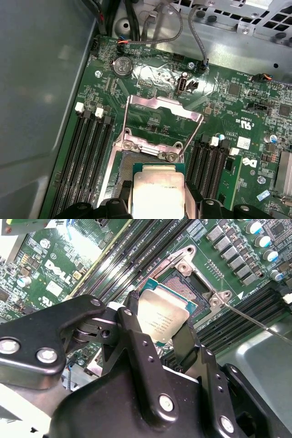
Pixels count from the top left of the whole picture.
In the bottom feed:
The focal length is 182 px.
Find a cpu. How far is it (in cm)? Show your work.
Location: (162, 315)
Endpoints: (138, 301), (181, 326)
Size in pixels = √((181 - 138)² + (326 - 301)²) = 50 px
Physical size ≈ 4.3 cm
Depth = focal length · physical size / size in pixels = 182 · 4.3 / 50 = 15.7 cm
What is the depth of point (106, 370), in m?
0.101
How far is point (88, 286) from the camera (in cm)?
17.0
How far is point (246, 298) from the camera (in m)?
0.173
